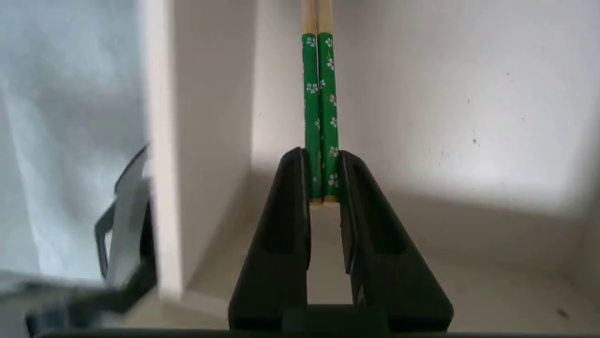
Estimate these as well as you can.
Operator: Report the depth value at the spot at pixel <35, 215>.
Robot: about 102 centimeters
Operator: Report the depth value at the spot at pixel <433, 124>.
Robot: about 29 centimeters
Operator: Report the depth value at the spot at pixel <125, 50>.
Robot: about 76 centimeters
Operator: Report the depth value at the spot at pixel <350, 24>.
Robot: about 28 centimeters
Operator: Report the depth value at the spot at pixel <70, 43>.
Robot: about 79 centimeters
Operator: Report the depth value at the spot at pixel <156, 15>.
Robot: about 18 centimeters
